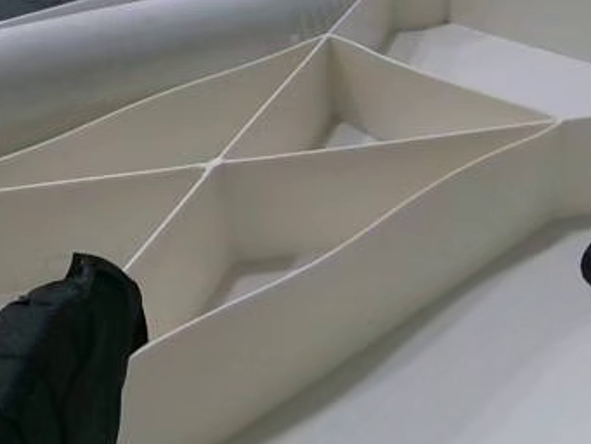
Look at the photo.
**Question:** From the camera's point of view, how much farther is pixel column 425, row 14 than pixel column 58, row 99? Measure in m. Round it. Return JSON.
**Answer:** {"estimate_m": 0.09}

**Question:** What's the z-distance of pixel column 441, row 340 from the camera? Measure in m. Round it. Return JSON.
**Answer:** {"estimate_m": 0.17}

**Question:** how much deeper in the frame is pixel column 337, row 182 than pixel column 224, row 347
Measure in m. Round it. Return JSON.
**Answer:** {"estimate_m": 0.04}

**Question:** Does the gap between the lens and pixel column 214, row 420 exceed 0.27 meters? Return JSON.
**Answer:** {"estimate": false}

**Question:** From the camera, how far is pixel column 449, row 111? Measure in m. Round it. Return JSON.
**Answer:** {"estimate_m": 0.22}

